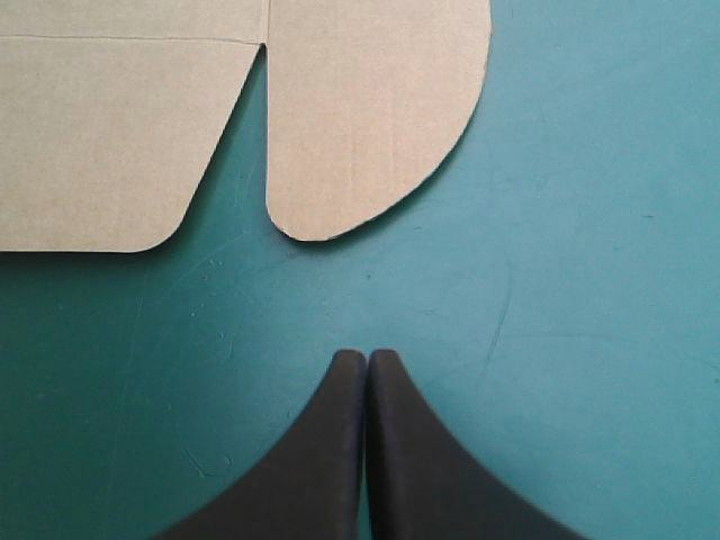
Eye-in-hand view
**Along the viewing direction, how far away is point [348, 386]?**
roughly 10 cm

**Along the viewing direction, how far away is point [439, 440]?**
roughly 8 cm

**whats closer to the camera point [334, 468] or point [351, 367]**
point [334, 468]

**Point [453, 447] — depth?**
roughly 8 cm

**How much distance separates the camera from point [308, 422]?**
roughly 9 cm

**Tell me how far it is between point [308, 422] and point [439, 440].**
roughly 2 cm

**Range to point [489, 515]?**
roughly 6 cm

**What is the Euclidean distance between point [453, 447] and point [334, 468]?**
roughly 2 cm

